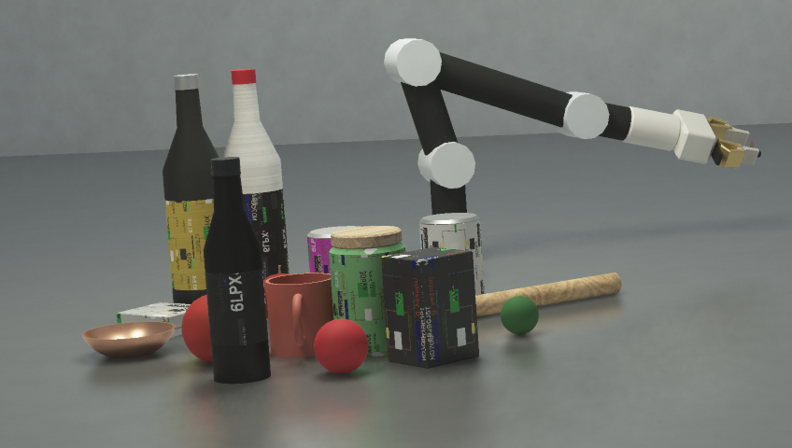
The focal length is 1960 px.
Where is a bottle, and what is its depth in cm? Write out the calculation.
Location: (234, 283)
Edge pixels: (225, 157), (242, 383)
Size in the image = sqrt((242 - 225)^2 + (383 - 157)^2) = 227 px
Physical size: about 23.4 cm
Depth = focal length * physical size / size in the image = 1960 * 23.4 / 227 = 202.0 cm
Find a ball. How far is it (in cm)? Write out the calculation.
Location: (519, 315)
Edge pixels: (501, 315), (538, 315)
Size in the image = 538 - 501 = 37 px
Physical size: about 4.1 cm
Depth = focal length * physical size / size in the image = 1960 * 4.1 / 37 = 217.2 cm
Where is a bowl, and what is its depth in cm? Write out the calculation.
Location: (129, 338)
Edge pixels: (86, 343), (170, 337)
Size in the image = sqrt((170 - 86)^2 + (343 - 337)^2) = 84 px
Physical size: about 9.3 cm
Depth = focal length * physical size / size in the image = 1960 * 9.3 / 84 = 217.0 cm
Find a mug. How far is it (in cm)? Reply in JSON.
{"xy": [297, 312], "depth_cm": 209.7}
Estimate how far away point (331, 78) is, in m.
4.793
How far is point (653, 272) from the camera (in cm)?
254.9
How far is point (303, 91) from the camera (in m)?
4.817
